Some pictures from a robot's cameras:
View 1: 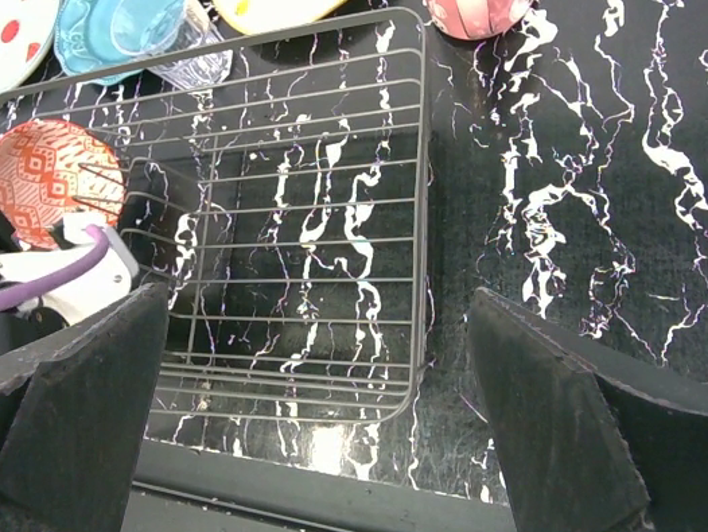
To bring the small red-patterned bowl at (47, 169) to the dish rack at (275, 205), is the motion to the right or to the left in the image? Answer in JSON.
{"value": "right"}
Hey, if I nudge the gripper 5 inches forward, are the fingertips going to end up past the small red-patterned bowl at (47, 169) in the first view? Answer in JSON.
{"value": false}
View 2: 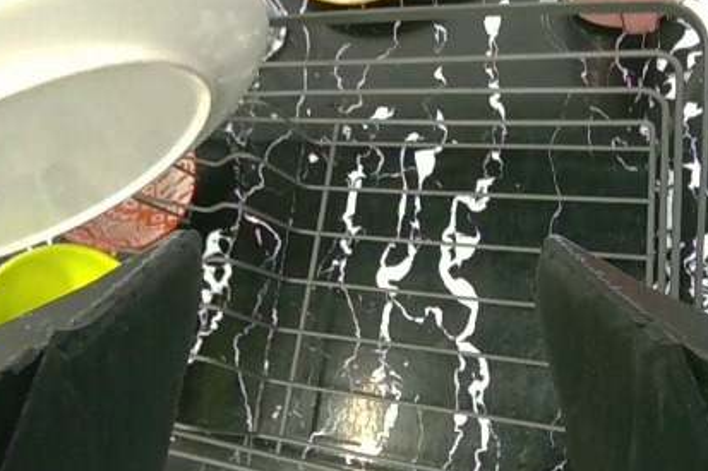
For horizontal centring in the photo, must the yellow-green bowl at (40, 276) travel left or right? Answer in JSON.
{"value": "right"}
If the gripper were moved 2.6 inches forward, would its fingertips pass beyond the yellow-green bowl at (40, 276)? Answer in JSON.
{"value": false}
